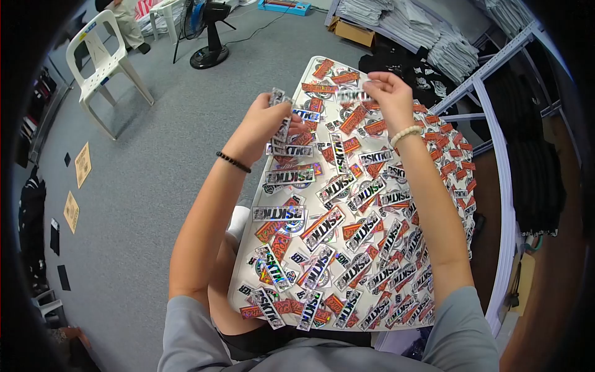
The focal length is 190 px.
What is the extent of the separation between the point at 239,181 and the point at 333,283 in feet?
0.740

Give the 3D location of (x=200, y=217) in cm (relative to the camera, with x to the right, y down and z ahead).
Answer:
(-12.4, 2.6, 20.3)

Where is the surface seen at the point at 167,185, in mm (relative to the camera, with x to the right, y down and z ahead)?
(-648, -50, 730)

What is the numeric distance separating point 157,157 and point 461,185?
125.4 cm

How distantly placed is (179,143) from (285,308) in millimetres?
894

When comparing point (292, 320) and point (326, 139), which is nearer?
point (292, 320)

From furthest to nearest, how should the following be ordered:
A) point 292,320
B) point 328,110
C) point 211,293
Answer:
point 328,110
point 211,293
point 292,320

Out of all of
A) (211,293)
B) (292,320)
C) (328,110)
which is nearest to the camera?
(292,320)

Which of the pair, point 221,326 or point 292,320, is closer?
point 292,320

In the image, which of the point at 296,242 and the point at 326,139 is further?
the point at 326,139

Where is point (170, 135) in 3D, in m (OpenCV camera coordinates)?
(-0.694, -0.315, 0.777)

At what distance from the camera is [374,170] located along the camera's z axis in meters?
0.356

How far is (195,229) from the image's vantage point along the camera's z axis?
201 millimetres

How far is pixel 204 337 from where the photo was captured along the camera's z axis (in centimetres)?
15.3

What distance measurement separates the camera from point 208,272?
0.225 m

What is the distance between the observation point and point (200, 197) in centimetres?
21.0

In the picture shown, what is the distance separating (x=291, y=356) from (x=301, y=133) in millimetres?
376

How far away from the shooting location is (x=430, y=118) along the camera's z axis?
421 mm

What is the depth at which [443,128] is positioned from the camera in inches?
17.11

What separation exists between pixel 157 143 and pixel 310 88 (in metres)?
0.874

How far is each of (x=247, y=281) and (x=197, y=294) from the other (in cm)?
8.9

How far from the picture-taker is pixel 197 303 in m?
0.187

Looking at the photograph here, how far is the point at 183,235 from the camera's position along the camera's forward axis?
0.204 metres
